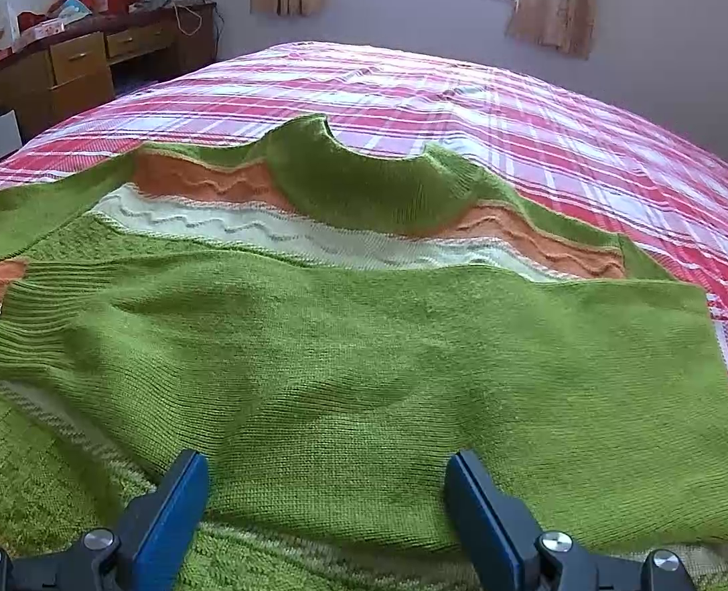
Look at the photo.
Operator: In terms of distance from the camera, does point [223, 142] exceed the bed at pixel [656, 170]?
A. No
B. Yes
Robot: A. No
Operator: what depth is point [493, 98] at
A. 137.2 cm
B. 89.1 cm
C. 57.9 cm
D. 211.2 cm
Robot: C. 57.9 cm
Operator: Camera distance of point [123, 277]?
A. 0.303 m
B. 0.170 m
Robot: B. 0.170 m
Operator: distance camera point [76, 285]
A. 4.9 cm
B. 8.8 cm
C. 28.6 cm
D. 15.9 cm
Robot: D. 15.9 cm
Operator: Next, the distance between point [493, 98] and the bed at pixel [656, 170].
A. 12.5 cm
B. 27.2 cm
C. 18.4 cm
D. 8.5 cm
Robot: B. 27.2 cm
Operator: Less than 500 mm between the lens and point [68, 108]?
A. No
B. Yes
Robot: A. No
